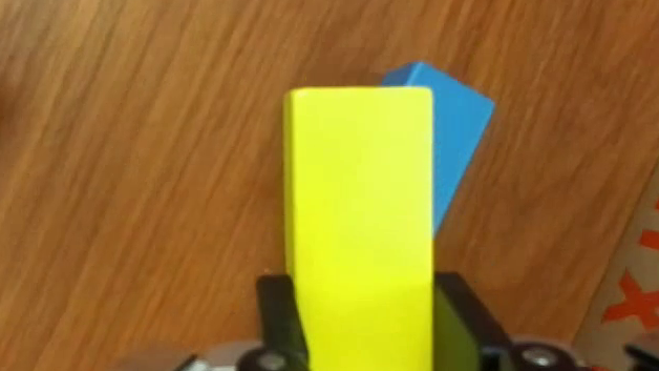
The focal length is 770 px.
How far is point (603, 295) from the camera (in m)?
0.28
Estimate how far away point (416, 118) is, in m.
0.15
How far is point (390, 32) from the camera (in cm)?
24.8
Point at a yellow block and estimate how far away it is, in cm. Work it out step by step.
Pixel: (358, 128)
Edge pixels: (296, 291), (431, 290)
Size in pixels = √((431 - 296)² + (291 - 290)²) = 135 px
Physical size ≈ 2.7 cm
Distance from the camera = focal length · physical size / size in pixels = 770 · 2.7 / 135 = 15.4 cm
